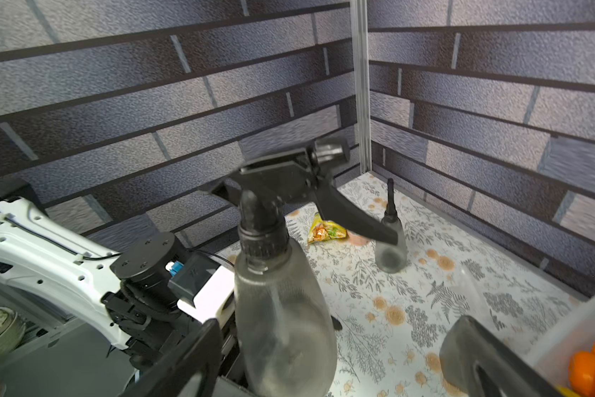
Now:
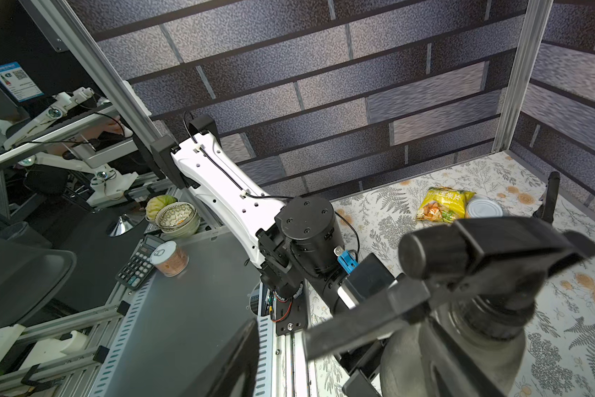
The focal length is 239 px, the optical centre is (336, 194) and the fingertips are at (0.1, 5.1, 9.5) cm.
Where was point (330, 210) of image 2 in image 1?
[173, 241]
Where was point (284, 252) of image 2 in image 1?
[140, 309]
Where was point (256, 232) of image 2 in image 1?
[101, 298]
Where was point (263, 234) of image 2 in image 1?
[113, 298]
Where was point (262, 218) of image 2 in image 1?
[111, 280]
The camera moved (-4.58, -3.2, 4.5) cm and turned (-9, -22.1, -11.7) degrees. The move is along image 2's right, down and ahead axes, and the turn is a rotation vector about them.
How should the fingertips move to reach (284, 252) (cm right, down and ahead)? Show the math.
Match in image 1: (140, 309)
Lens distortion: small, but non-square pixels can throw off triangulation
Depth ≈ 31.0 cm
Right of the camera ≈ -6.9 cm
Down from the camera ≈ 7.1 cm
Offset = (right, down, depth) − fingertips = (-6.9, 7.1, 31.0) − (0.1, 5.1, 9.5) = (-7.0, 2.0, 21.5) cm
If I closed now, would that point be between the fingertips? no
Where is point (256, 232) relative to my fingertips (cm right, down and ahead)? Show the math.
Match in image 1: (101, 298)
Lens distortion: small, but non-square pixels can throw off triangulation
Depth ≈ 32.1 cm
Right of the camera ≈ -10.8 cm
Down from the camera ≈ 4.8 cm
Offset = (right, down, depth) − fingertips = (-10.8, 4.8, 32.1) − (0.1, 5.1, 9.5) = (-10.9, -0.3, 22.6) cm
If I closed now, would that point be between the fingertips? no
